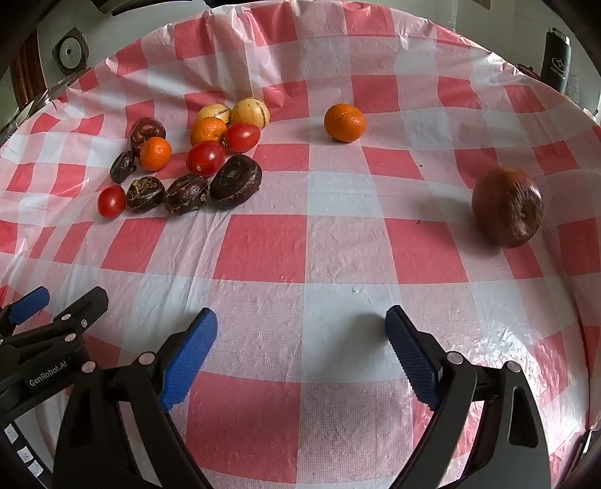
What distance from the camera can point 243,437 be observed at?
0.080m

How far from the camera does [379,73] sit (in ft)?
0.675

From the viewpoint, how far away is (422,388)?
66mm

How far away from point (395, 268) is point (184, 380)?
0.422ft

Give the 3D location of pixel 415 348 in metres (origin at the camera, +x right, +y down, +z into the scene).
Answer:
(0.044, 0.038, 0.076)

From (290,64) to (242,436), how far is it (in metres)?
0.333

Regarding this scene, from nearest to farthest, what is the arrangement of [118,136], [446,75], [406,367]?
[406,367]
[446,75]
[118,136]

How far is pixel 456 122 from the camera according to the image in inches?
7.76

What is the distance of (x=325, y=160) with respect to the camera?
0.209m

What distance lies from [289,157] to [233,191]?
0.278 ft

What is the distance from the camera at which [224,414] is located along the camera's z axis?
3.42 inches

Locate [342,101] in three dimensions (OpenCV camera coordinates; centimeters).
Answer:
(4.9, -18.0, 23.8)

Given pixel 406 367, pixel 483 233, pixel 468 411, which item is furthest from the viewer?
pixel 483 233

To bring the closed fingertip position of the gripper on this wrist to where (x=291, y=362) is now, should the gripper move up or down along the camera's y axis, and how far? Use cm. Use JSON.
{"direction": "down", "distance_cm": 1.9}

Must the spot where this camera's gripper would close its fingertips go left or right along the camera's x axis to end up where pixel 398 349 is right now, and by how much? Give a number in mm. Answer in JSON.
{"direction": "right", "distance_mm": 44}

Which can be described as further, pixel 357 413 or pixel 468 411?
pixel 357 413

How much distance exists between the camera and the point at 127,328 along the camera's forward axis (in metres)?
0.110

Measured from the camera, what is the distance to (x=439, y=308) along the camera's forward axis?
0.390ft

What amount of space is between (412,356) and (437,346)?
11mm

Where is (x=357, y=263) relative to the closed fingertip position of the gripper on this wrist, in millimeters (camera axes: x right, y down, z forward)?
(33, -28, 10)

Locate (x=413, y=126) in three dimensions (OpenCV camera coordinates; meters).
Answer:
(0.129, -0.142, 0.219)

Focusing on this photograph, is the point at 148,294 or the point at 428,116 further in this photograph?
the point at 428,116

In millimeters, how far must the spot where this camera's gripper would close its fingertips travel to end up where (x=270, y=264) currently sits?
35

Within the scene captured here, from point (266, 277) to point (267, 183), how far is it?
0.090 meters

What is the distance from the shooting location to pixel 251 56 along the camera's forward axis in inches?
7.49

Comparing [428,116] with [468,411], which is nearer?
[468,411]

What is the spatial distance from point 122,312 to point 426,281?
0.658ft
